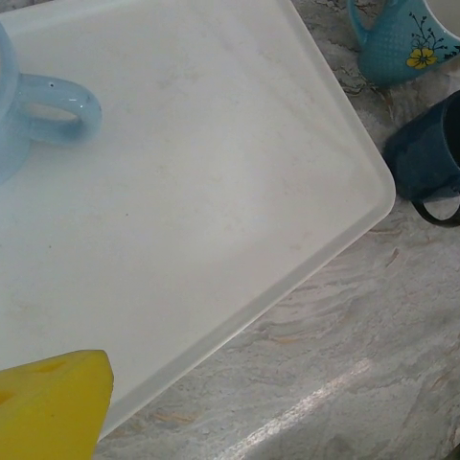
> Say the light blue ceramic mug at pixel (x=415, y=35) is blown leftward. Does it drift toward the edge or the middle of the image? Return JSON.
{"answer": "the middle"}
> Suppose the white tray at pixel (x=141, y=243) gets bumped leftward in the photo. Does that move it toward the centre? Return JSON.
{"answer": "no"}
